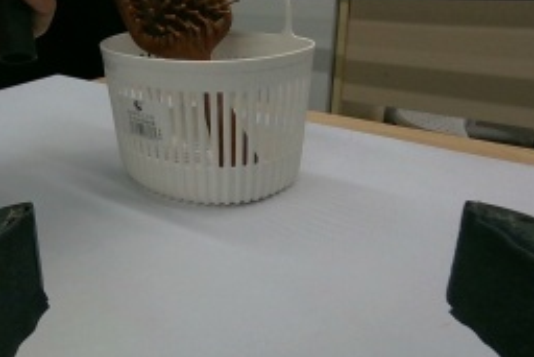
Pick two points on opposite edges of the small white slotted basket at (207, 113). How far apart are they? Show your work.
True span ≈ 14.0 cm
Edge pixels: (110, 102), (311, 65)
Span in the image = √((311 - 110)² + (102 - 65)²) = 204 px
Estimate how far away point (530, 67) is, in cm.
117.5
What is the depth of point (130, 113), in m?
0.31
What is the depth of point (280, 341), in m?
0.20
